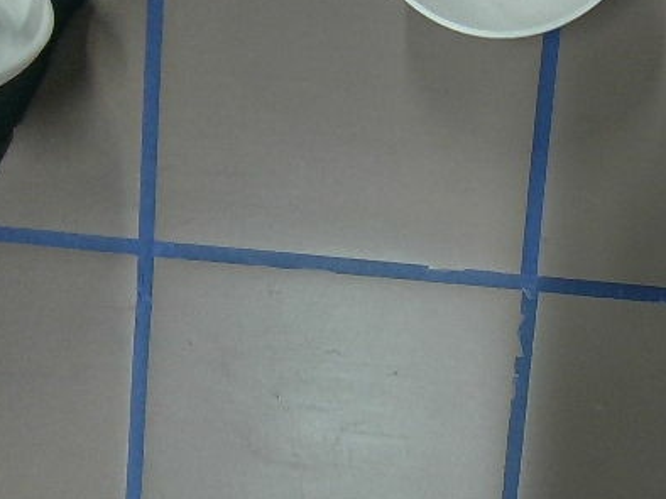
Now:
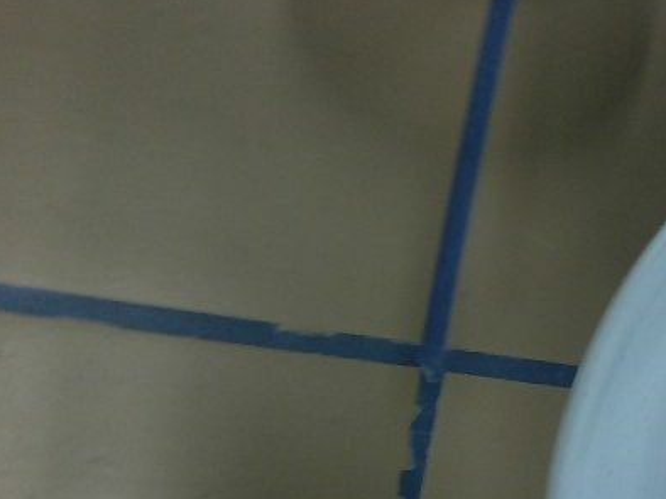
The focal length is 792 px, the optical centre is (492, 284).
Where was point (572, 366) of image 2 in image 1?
[628, 284]
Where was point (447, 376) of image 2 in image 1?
[540, 294]
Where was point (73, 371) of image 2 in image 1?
[315, 298]
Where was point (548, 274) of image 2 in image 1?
[605, 219]
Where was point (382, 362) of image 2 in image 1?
[496, 286]
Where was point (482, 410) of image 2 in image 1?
[566, 315]
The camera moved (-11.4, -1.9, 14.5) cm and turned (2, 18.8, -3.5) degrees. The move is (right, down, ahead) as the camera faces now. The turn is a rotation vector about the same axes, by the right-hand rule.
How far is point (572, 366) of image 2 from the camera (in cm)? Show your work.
Same point in image 1: (628, 284)
Lens distortion: small
With the camera's turn undone = (628, 284) rotated by (-2, -18.8, 3.5) degrees = (365, 312)
Parallax in x = 365 - 572 = -207 px
Pixels from centre = 365 - 492 = -127 px
Depth = (focal length * move right - pixels from centre * move ahead) / parallax = (792 * (-11.4) - (-127) * 14.5) / (-207) = (-9028.8 - (-1841.5)) / (-207) = -7187.3 / (-207) = 34.7 cm
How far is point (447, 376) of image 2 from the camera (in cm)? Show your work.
Same point in image 1: (540, 294)
Lens distortion: small
With the camera's turn undone = (540, 294) rotated by (-2, -18.8, 3.5) degrees = (273, 318)
Parallax in x = 273 - 447 = -174 px
Pixels from centre = 273 - 492 = -219 px
Depth = (focal length * move right - pixels from centre * move ahead) / parallax = (792 * (-11.4) - (-219) * 14.5) / (-174) = (-9028.8 - (-3175.5)) / (-174) = -5853.3 / (-174) = 33.6 cm
